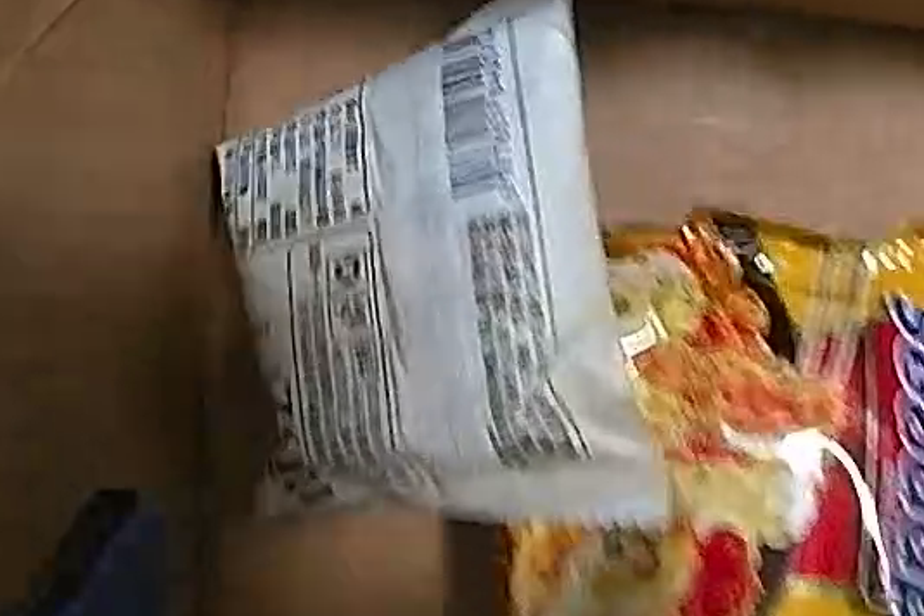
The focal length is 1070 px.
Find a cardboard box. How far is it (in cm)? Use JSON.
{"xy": [857, 9], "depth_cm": 20.5}
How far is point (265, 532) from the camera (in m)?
0.206
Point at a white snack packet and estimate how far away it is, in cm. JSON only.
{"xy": [414, 227], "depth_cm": 17.1}
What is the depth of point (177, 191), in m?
0.185
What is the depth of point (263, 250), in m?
0.183
